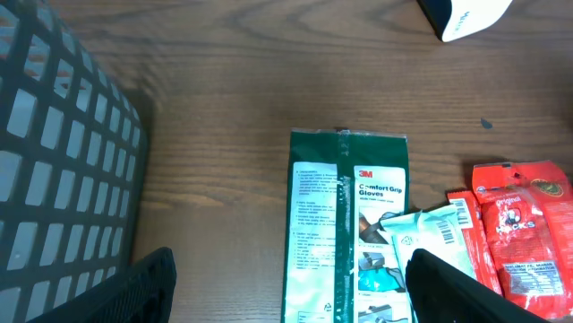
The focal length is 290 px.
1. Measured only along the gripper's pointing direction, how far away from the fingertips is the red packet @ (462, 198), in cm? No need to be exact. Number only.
20
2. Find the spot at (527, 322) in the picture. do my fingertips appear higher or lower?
higher
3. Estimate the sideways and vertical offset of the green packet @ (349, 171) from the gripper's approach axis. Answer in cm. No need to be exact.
right by 7; down by 9
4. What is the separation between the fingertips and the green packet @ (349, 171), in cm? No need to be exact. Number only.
25
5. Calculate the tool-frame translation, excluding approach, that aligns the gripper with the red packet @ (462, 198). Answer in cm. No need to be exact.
right by 19; down by 11
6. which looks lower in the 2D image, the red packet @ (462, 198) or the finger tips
the finger tips
